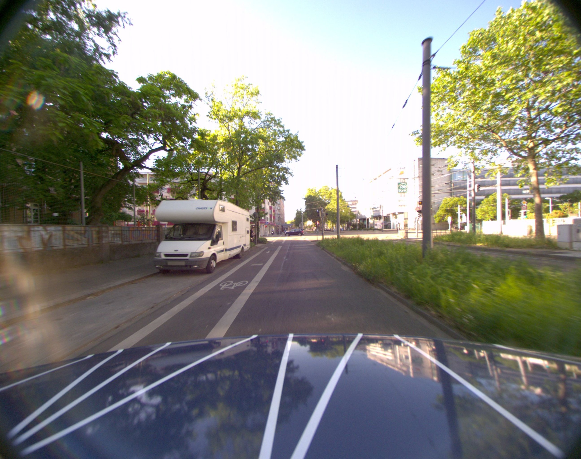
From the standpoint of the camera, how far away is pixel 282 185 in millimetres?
25069

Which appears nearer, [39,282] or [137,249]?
[39,282]

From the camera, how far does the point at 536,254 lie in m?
9.79

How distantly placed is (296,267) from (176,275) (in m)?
4.77

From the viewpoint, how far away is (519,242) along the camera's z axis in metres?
11.7

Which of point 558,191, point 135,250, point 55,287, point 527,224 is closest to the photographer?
point 55,287

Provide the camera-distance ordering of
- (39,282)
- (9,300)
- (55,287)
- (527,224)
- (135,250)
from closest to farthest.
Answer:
1. (9,300)
2. (55,287)
3. (39,282)
4. (135,250)
5. (527,224)

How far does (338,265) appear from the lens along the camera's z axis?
353 inches

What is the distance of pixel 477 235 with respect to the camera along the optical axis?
15.3 m

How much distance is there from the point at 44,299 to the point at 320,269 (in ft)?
26.0

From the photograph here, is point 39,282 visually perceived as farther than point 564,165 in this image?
No

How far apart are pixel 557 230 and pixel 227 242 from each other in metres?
16.3

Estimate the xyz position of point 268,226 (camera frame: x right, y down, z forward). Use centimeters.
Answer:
(-761, -162, 6651)

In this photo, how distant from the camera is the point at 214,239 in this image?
28.4ft

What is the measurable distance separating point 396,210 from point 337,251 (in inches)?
2949

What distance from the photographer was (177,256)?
6857 mm

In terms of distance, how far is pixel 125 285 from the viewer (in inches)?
251

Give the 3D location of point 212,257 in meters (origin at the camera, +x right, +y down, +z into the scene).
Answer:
(-3.09, 1.02, 7.99)

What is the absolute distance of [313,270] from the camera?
8126 millimetres

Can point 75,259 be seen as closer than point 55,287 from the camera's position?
No

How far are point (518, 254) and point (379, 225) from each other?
72.6m

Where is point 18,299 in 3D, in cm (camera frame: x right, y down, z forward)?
(-675, 166, 504)

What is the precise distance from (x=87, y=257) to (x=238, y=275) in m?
6.68
